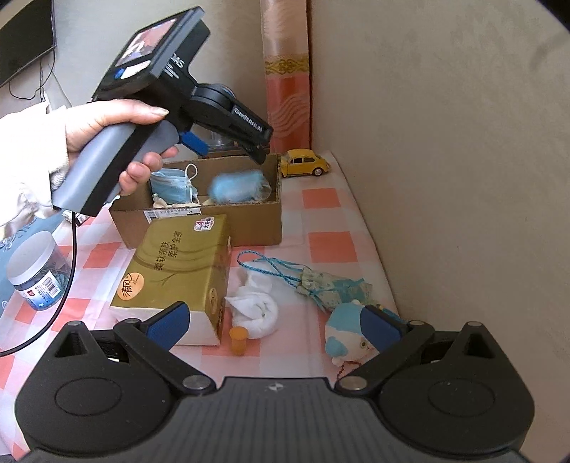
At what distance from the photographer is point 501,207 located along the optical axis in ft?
0.357

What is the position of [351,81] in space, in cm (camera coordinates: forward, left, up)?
(36.3, -12.1, 26.7)

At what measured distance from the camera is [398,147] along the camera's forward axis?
24.1 centimetres

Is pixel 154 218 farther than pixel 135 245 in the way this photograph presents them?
No

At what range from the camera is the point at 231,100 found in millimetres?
195

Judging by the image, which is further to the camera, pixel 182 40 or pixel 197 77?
pixel 197 77

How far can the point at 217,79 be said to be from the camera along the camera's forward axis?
1.061m

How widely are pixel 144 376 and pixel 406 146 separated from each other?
0.866ft

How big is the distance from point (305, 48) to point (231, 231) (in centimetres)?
71.8

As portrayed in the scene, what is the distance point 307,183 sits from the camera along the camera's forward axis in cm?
44.9

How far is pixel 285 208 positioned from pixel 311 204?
0.041 m

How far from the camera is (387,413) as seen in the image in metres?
0.045

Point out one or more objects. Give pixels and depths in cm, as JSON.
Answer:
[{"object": "tissue pack", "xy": [178, 270], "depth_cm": 22.5}, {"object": "rolled white cloth", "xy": [258, 306], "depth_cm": 22.5}, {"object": "checked tablecloth", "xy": [331, 244], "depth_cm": 32.8}, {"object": "cardboard box", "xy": [246, 217], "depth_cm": 30.0}, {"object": "small plush toy", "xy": [349, 333], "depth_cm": 19.3}]

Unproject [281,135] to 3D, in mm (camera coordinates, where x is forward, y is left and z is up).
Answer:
(855, -14, 371)

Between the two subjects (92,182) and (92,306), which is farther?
(92,306)

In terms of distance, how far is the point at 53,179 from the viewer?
14.6 centimetres

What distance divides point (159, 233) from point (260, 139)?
0.476ft

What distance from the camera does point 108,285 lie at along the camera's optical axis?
0.292 metres
